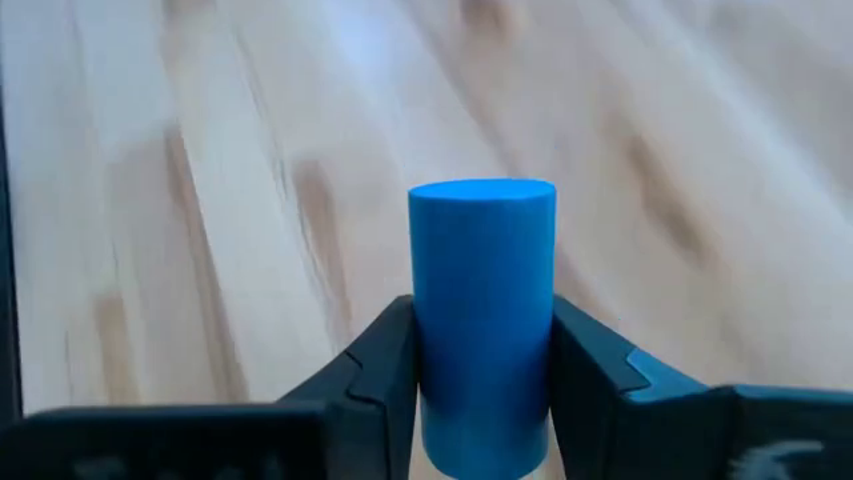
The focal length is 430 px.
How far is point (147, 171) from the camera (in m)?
0.204
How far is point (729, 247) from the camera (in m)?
0.146
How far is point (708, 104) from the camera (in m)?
0.163
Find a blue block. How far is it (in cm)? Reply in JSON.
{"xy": [481, 220], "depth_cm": 7.9}
